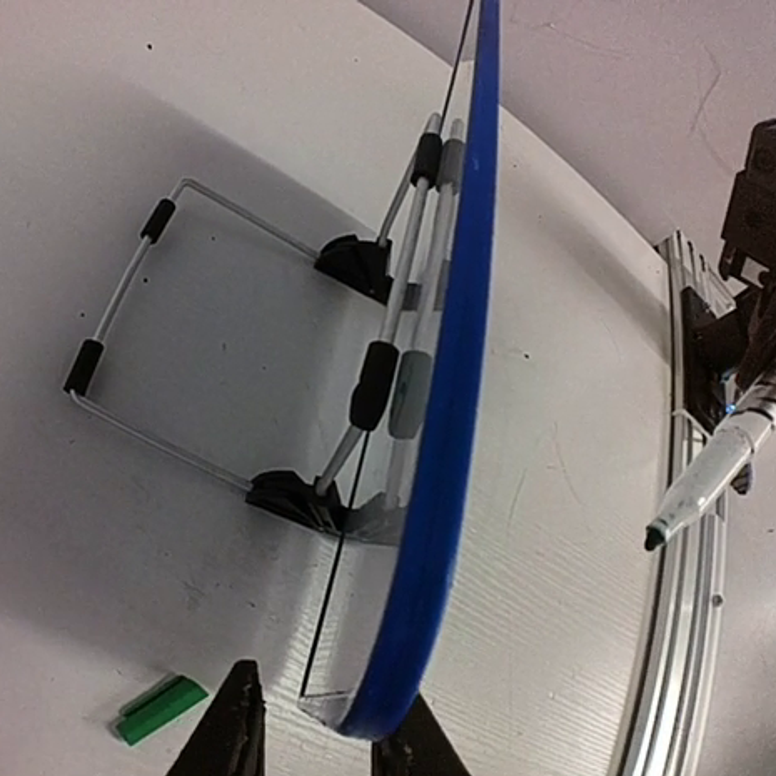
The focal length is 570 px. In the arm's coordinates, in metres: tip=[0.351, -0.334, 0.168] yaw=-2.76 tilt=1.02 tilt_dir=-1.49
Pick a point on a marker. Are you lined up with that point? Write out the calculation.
Marker: pixel (733, 443)
Going straight down, the gripper lands at: (165, 669)
Gap right in the picture ≈ 0.058 m
Gap up in the picture ≈ 0.035 m
Picture right, in the arm's axes = (cos(yaw), sin(yaw)) = (cos(-2.76), sin(-2.76)) = (-0.928, -0.372)
Picture up, in the arm's axes = (-sin(yaw), cos(yaw)) = (0.372, -0.928)
Move = gap right × picture right + gap up × picture up = 0.058 × (-0.928, -0.372) + 0.035 × (0.372, -0.928) = (-0.041, -0.054) m
Target = tip + move = (0.351, -0.334) + (-0.041, -0.054) = (0.310, -0.388) m
Length of the move = √((-0.041)² + (-0.054)²) = 0.068 m
Lined up (within 0.02 m)? 0.068 ≥ 0.02, so no
